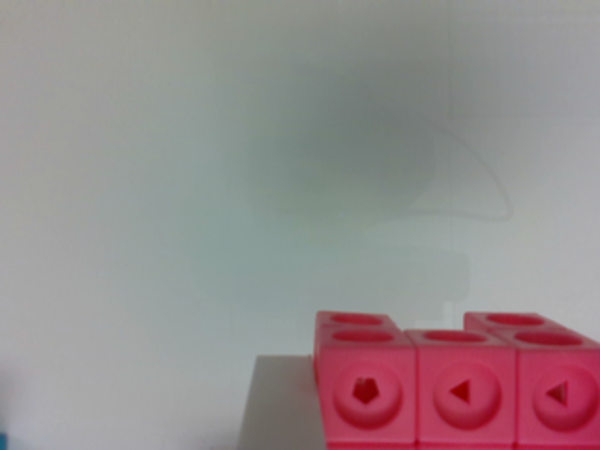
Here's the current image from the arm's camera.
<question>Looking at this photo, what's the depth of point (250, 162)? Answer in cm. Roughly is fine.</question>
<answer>19 centimetres</answer>
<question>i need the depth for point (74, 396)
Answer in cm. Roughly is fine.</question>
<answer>19 centimetres</answer>
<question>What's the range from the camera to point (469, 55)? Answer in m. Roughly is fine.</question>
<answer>0.20 metres</answer>
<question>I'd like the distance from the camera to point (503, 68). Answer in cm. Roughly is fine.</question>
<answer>20 centimetres</answer>
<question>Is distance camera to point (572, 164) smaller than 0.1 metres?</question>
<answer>no</answer>
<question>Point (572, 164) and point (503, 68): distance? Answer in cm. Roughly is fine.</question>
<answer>4 centimetres</answer>
